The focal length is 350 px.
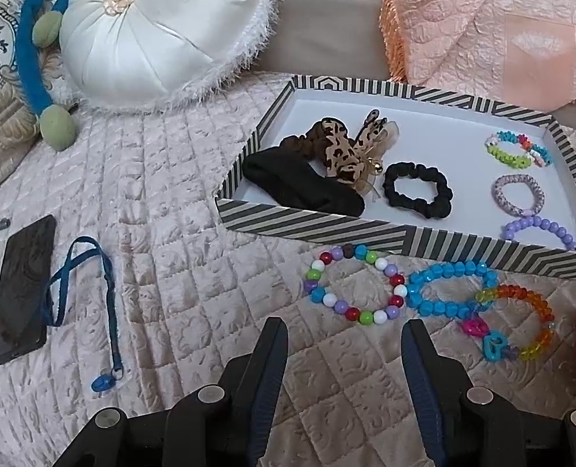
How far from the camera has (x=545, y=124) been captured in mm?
335

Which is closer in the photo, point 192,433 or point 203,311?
point 192,433

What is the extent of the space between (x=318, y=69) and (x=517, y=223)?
0.406 m

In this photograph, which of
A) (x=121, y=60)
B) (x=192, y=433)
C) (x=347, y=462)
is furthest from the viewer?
(x=121, y=60)

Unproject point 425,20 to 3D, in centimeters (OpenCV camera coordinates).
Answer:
(17.1, -28.9, 38.6)

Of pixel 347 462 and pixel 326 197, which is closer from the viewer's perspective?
pixel 347 462

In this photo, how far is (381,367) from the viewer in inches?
7.95

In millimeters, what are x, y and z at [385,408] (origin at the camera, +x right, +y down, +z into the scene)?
(54, 102, 184)

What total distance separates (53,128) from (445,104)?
1.747 feet

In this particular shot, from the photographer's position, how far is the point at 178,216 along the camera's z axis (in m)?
0.316

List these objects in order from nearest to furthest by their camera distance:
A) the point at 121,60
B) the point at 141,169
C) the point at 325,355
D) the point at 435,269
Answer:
the point at 325,355 < the point at 435,269 < the point at 141,169 < the point at 121,60

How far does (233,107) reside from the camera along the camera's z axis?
1.456 feet

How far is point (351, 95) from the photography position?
1.320ft

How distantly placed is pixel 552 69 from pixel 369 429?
468 mm

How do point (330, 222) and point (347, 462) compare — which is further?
point (330, 222)

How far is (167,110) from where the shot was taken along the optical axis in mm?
448

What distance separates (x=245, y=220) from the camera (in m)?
0.279

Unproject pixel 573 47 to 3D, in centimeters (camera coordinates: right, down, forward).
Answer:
(34.8, -24.7, 29.5)

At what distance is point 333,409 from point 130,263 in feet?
0.628

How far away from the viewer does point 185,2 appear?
37.0cm

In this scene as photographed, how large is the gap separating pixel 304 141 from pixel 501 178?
7.68 inches

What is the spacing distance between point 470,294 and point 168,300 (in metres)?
0.223

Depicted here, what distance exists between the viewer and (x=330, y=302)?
0.764ft
